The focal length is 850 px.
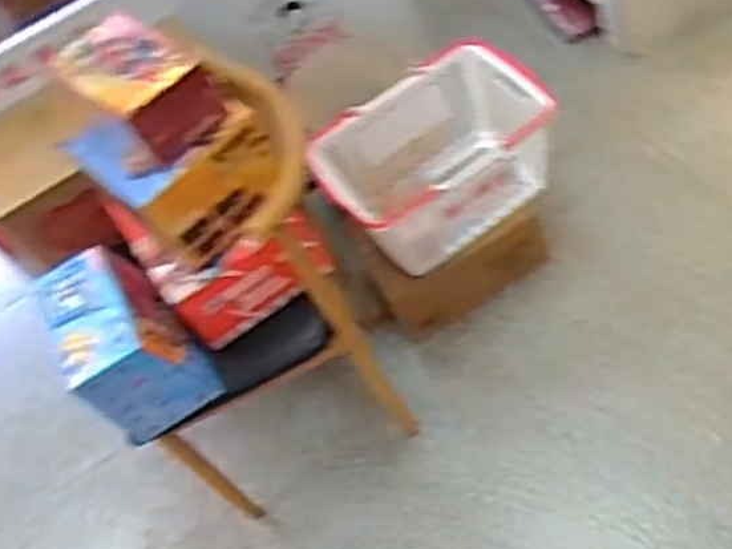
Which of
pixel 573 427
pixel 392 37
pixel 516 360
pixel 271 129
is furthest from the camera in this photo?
pixel 392 37

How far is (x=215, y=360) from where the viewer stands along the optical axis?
146.9 centimetres

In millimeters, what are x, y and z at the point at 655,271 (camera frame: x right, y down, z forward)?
(638, -7, 1804)

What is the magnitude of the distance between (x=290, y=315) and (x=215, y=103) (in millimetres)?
395

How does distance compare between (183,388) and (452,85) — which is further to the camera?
(452,85)

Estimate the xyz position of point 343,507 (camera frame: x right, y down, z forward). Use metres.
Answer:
(-0.042, 0.466, 1.720)

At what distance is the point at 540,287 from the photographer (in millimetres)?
1842

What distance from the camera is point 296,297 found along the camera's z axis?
1.504m

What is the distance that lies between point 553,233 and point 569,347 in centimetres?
32.5

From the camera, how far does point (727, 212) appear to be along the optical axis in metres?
1.868

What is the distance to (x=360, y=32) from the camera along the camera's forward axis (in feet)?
6.788

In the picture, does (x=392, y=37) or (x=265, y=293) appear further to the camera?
(x=392, y=37)

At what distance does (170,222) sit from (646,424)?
929 millimetres

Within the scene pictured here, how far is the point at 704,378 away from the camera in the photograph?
1.588 metres

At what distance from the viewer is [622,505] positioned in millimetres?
1503

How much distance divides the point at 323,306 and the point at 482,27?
130.9cm

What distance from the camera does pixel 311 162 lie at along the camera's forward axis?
1689 mm

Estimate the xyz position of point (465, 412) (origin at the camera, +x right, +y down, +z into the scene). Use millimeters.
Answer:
(205, 284, 1729)

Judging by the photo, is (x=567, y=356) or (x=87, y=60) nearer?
(x=87, y=60)

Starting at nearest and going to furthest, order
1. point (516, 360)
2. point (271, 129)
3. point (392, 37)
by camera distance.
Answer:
point (271, 129)
point (516, 360)
point (392, 37)

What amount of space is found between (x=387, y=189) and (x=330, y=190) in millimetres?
164

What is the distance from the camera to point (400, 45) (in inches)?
84.10

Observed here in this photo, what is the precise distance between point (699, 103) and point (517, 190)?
65.1 cm
